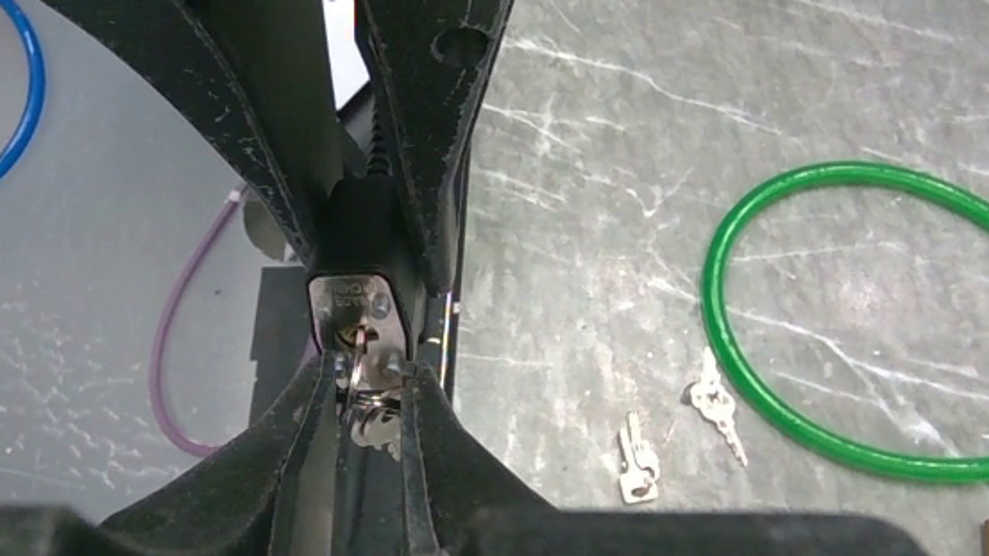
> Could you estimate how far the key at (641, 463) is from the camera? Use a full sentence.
Along the camera's viewing axis, the key at (641, 463) is 44.5 centimetres out.
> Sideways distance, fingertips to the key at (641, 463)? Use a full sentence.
Lining my fingers up with the key at (641, 463) takes a sideways move of 14.3 centimetres right.
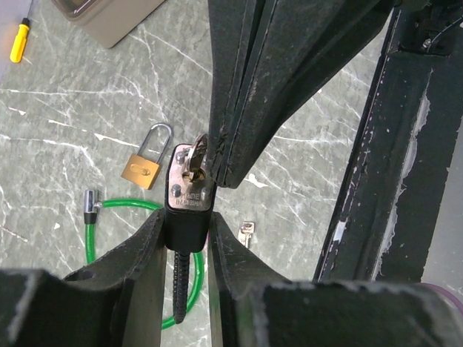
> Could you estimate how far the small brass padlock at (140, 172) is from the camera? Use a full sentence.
Along the camera's viewing axis, the small brass padlock at (140, 172) is 53.7 centimetres out.
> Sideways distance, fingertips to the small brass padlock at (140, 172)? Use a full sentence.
Lining my fingers up with the small brass padlock at (140, 172) takes a sideways move of 10.3 centimetres left.
